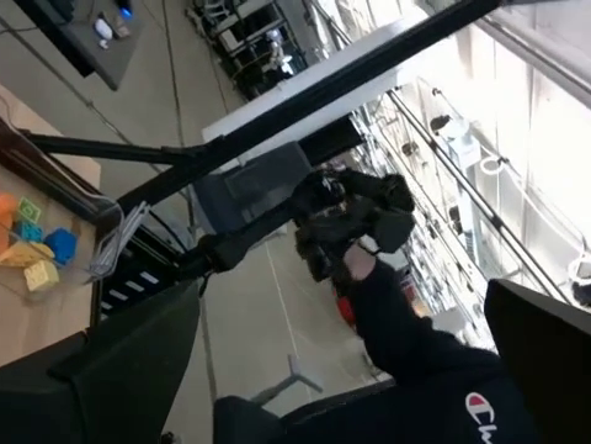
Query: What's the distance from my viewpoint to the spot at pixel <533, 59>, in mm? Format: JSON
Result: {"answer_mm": 2861}
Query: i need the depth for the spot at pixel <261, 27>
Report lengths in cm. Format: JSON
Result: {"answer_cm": 494.6}
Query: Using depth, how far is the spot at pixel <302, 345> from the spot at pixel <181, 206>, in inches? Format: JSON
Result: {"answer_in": 78.1}
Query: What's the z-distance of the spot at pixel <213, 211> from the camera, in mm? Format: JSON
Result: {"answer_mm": 2556}
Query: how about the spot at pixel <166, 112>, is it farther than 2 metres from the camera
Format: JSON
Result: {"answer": true}
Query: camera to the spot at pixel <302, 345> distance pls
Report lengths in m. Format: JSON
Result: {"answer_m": 4.135}
